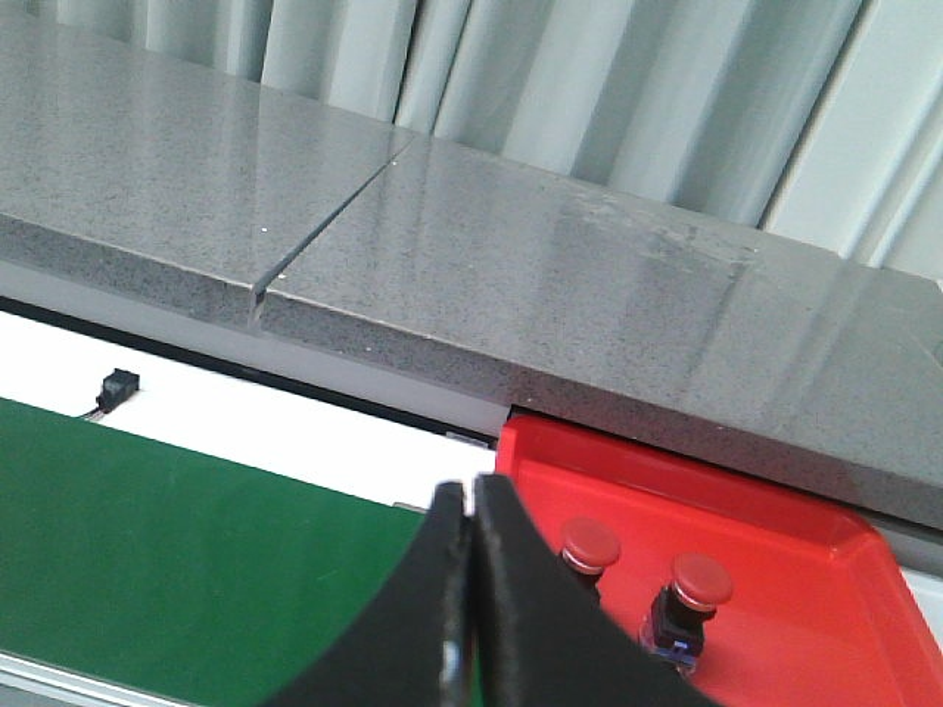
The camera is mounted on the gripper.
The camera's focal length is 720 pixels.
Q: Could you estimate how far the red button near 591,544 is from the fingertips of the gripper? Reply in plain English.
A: The red button near 591,544 lies roughly 13.9 in from the fingertips.
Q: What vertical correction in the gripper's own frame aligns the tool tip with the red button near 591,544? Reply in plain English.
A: In the gripper's frame, the vertical correction needed to align with the red button near 591,544 is 8.1 in down.
